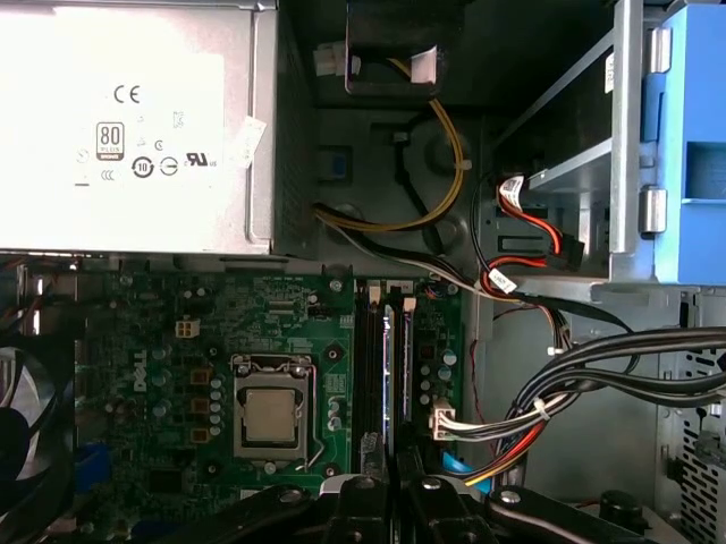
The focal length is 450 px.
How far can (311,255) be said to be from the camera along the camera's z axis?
10.18 inches

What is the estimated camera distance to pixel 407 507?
0.102 meters

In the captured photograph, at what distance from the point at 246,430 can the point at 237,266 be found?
0.102 meters

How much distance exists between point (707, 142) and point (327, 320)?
20.6 centimetres

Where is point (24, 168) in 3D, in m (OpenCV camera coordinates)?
(-0.105, -0.034, 0.139)

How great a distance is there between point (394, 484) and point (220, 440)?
0.191 metres

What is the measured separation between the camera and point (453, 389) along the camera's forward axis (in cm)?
28.1

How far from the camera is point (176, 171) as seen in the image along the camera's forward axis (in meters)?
0.139

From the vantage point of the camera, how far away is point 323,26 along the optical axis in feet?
0.555

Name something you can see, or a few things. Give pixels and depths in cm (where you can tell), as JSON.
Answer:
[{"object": "blue-green stick", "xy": [388, 375]}, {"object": "green motherboard", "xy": [171, 329], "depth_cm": 28.1}, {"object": "power supply", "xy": [126, 126], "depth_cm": 13.9}]

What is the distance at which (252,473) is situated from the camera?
0.283m

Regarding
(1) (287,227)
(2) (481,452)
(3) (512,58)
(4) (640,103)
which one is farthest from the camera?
(2) (481,452)

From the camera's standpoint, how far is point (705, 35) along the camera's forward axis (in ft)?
0.425

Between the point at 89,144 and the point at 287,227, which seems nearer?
the point at 89,144

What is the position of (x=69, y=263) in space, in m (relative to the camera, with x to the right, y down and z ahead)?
(-0.174, -0.009, 0.266)

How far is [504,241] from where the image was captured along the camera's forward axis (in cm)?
28.5

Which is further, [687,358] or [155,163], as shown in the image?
[687,358]

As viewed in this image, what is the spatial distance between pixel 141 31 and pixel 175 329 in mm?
185
